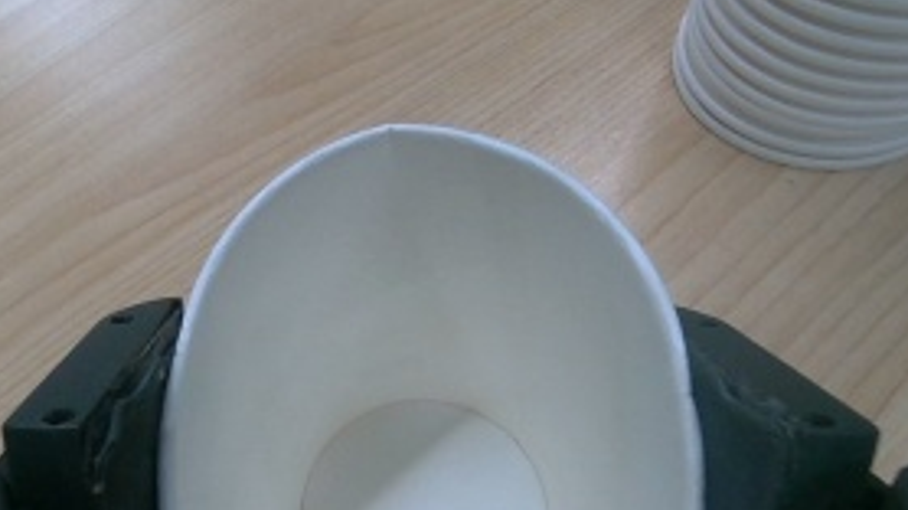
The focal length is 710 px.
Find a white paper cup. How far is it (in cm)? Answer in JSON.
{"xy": [432, 478], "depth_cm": 15.2}
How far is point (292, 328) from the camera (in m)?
0.113
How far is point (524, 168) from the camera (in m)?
0.094
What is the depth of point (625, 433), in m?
0.100
